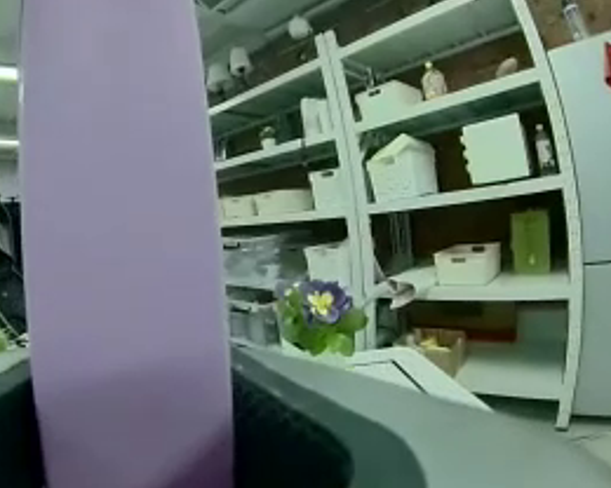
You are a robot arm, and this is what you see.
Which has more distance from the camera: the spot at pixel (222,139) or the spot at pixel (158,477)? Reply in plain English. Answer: That's the spot at pixel (222,139).
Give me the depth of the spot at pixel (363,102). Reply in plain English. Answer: Approximately 1.94 meters.
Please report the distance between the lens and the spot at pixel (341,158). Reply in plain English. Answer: Around 2.02 meters.
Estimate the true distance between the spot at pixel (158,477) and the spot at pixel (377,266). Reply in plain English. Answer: Straight line: 2.07 meters.
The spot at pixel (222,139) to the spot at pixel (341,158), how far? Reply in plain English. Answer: Roughly 1.71 meters in a straight line.
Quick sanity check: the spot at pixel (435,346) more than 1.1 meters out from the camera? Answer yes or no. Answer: Yes
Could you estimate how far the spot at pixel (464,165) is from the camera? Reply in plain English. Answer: About 2.24 meters.
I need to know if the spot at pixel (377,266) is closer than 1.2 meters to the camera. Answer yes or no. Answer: No
